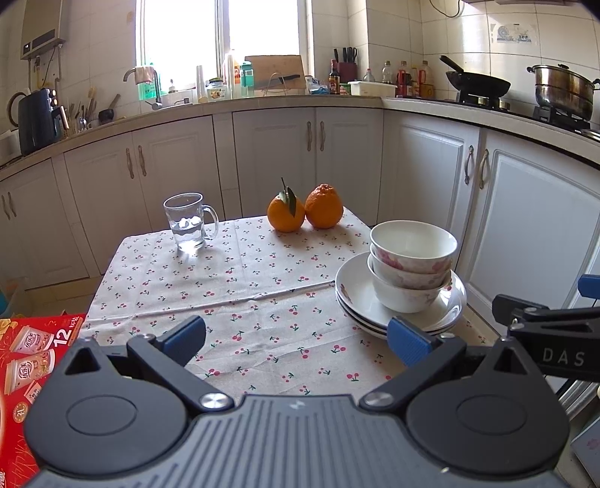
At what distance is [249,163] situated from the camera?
122.0 cm

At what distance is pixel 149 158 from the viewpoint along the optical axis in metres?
1.069

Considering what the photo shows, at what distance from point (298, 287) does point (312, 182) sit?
981mm

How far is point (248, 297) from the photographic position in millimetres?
435

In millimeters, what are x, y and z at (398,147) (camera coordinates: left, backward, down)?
(-459, -1170, -480)

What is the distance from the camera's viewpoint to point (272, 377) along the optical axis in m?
0.308

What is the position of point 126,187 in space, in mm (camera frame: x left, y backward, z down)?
(809, -1095, -301)

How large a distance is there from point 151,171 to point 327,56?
4.032ft

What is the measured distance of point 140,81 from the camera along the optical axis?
3.564 feet

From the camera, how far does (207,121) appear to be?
3.497 feet

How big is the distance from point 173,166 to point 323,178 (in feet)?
2.379

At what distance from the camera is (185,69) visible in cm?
131.0

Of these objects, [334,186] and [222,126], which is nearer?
[222,126]

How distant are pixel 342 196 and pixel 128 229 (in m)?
1.114

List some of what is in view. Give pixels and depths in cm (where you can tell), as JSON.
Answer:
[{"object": "red carton", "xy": [34, 349]}, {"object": "cherry-print cloth", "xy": [233, 278], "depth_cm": 47.7}]

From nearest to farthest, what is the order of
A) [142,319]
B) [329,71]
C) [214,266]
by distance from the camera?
[142,319] < [214,266] < [329,71]

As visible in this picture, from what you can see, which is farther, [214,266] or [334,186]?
[334,186]

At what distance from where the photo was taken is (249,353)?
0.338 metres
